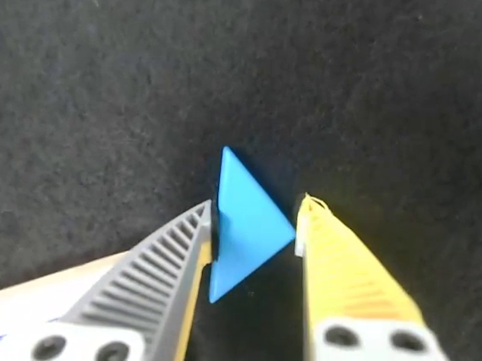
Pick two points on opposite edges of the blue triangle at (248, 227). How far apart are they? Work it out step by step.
True size ≈ 2.2 cm
Edges: (219, 224), (294, 232)
Size in the image = sqrt((294 - 219)^2 + (232 - 224)^2) = 75 px
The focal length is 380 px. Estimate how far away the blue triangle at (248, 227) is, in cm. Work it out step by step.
Distance = focal length * true size / size in the image = 380 * 2.2 / 75 = 11.1 cm
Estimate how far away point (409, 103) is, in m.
0.113
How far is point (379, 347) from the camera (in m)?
0.070
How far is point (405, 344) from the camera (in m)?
0.073
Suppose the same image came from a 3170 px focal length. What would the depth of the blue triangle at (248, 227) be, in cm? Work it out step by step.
Distance = focal length * true size / size in the image = 3170 * 2.2 / 75 = 93.0 cm
